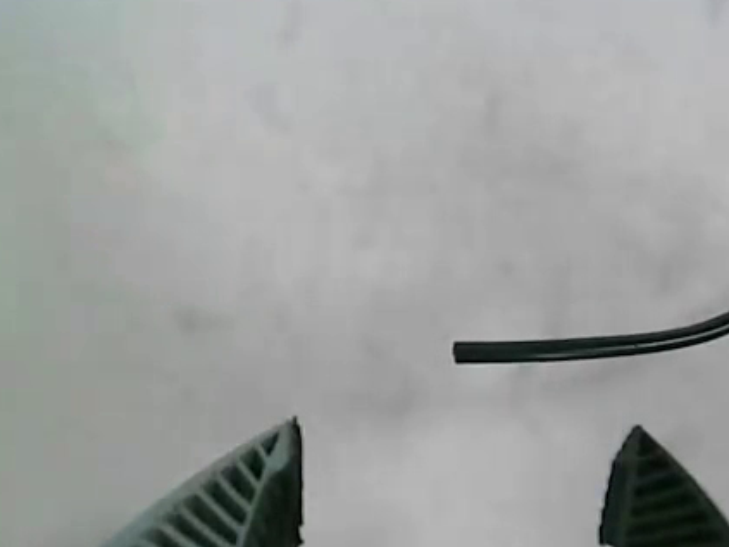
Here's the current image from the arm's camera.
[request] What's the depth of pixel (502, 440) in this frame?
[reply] 0.162 m.
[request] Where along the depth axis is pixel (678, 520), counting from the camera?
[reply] 0.101 m.
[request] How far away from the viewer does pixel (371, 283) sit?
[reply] 0.171 m.
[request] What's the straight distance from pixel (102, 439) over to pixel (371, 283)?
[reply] 0.068 m.
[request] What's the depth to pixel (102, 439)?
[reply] 0.168 m.
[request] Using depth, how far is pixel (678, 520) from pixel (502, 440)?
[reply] 0.062 m.
